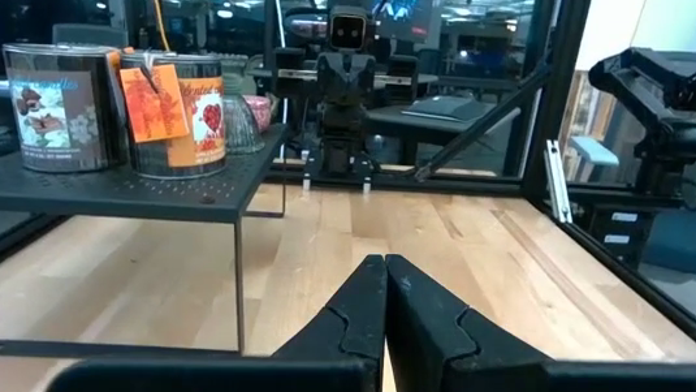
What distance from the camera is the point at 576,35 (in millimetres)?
677

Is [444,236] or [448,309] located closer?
[448,309]

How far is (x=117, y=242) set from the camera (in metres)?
0.505

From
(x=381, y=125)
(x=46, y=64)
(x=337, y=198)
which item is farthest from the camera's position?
(x=381, y=125)

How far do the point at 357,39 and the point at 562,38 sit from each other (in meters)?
0.362

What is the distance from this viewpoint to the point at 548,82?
70.7 cm

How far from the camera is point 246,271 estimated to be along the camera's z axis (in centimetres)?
46.7

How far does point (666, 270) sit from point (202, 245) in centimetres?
149.8

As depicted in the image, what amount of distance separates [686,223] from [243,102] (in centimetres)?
177.1

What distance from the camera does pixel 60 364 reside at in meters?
0.316

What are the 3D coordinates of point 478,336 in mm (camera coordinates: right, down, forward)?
(20, 22, 64)

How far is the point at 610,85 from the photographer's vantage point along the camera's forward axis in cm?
93.5

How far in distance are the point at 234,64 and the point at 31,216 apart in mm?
347

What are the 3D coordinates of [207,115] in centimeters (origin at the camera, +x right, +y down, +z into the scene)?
(-10.9, -6.2, 32.4)

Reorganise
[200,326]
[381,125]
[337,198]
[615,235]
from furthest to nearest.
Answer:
[381,125] > [615,235] > [337,198] > [200,326]

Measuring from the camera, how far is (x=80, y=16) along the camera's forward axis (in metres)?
3.200

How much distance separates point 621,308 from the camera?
0.454 meters

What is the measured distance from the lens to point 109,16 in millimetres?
3239

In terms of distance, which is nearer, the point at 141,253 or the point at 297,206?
the point at 141,253

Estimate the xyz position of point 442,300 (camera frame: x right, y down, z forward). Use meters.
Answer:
(0.018, 0.019, 0.078)

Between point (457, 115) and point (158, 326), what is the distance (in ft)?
3.224

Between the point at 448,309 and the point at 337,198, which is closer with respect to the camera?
the point at 448,309

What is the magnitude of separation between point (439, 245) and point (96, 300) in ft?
1.318
